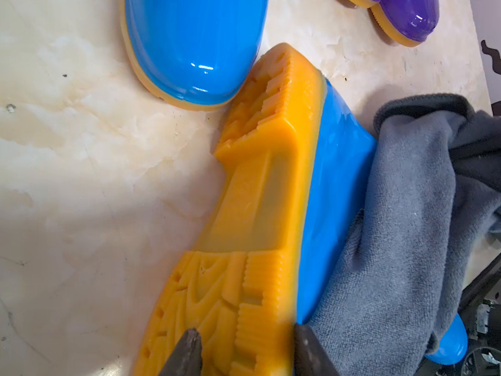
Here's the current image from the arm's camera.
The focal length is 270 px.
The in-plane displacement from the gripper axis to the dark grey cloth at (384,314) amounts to 87 mm right and 48 mm down.
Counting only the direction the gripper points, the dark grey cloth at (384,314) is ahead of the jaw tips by 53 mm.
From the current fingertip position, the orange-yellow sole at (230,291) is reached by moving 5 mm left, 11 mm up and 14 mm forward.
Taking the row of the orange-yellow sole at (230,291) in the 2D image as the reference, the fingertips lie below it.
